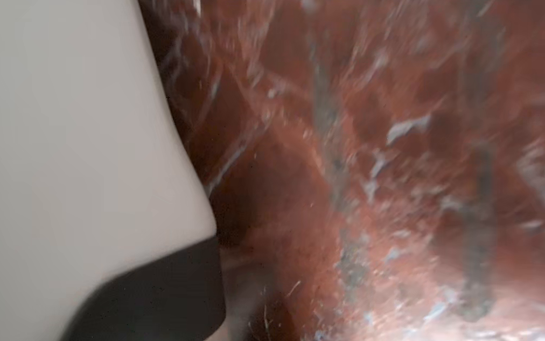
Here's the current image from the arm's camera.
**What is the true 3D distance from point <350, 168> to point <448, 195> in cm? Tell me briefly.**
~3.4 centimetres

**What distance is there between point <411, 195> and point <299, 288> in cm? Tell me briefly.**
About 6.0 centimetres, straight-line.

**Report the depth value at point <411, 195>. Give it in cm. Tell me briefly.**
About 12.1 centimetres from the camera.

